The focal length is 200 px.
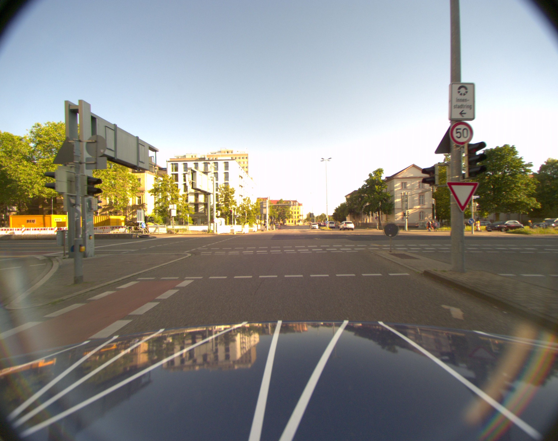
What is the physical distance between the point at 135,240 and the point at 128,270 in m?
14.5

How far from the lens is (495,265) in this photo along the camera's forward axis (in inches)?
273

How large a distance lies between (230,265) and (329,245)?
762 centimetres

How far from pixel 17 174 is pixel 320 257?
52.7m

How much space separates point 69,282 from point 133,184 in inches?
1740

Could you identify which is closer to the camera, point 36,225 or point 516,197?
point 36,225

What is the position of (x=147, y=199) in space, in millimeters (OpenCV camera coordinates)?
(-33080, -5867, 48903)

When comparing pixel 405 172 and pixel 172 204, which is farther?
pixel 405 172

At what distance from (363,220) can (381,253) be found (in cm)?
7013

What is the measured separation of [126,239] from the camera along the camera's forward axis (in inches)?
757

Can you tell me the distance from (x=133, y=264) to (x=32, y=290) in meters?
2.90

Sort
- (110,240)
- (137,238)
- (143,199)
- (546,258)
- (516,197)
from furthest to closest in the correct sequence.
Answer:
1. (143,199)
2. (516,197)
3. (137,238)
4. (110,240)
5. (546,258)

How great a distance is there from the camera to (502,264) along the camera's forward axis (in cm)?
698

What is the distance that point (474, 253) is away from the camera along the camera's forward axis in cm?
927

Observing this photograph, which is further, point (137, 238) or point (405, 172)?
point (405, 172)

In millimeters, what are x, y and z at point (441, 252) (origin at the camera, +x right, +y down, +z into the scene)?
(7940, 1476, 9623)

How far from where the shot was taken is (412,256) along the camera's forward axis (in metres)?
8.60

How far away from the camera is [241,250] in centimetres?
1106

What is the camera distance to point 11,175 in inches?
1324

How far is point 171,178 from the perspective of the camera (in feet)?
140

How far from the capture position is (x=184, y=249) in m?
12.0

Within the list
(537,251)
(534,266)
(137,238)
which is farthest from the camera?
(137,238)

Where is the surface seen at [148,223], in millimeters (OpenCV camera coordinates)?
(-17612, 161, 26249)
